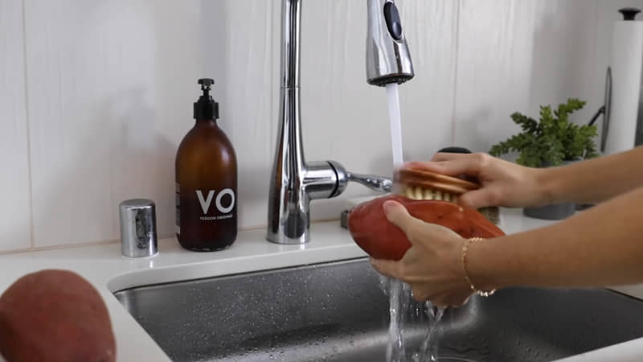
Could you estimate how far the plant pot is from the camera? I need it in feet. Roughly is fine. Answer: 5 ft.
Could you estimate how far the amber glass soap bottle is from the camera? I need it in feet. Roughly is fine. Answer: 4 ft.
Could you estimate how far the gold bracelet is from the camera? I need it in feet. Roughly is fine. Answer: 3 ft.
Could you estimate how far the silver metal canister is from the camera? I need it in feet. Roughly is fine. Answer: 4 ft.
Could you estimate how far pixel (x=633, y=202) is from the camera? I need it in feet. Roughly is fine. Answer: 3 ft.
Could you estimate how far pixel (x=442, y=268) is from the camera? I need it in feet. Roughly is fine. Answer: 3 ft.
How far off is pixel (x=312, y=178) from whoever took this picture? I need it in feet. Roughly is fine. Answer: 5 ft.
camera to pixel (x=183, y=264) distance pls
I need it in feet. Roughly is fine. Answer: 4 ft.
